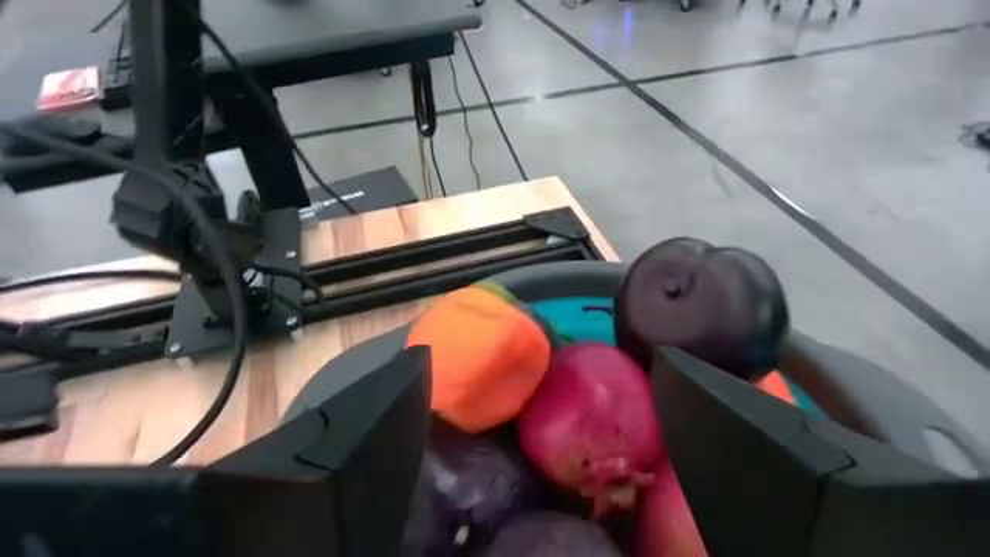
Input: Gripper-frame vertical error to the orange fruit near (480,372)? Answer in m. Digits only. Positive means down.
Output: 0.012
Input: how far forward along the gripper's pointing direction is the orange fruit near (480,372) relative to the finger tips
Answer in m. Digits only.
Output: 0.018
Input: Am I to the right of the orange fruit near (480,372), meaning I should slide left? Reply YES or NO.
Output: YES
